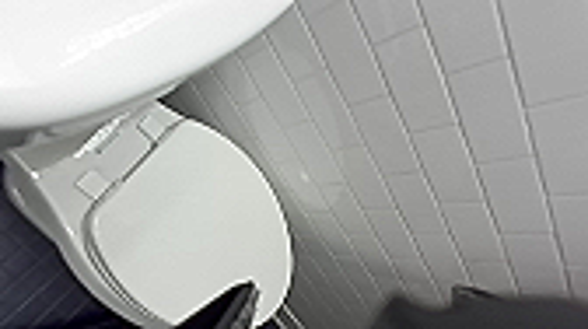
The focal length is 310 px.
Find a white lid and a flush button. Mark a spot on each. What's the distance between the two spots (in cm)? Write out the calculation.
White lid: pixel (187, 232), depth: about 55.9 cm
Flush button: pixel (92, 183), depth: about 48.6 cm
Difference across the image: about 15.3 cm
Depth difference = 55.9 - 48.6 = 7.3 cm
Total distance = sqrt(difference across the image^2 + depth difference^2) = sqrt(15.3^2 + 7.3^2) = 17.0 cm
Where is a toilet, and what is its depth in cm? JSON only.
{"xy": [145, 194], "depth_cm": 51.6}
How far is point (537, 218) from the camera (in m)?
0.488
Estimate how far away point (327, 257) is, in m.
0.851
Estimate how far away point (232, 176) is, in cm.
65.2
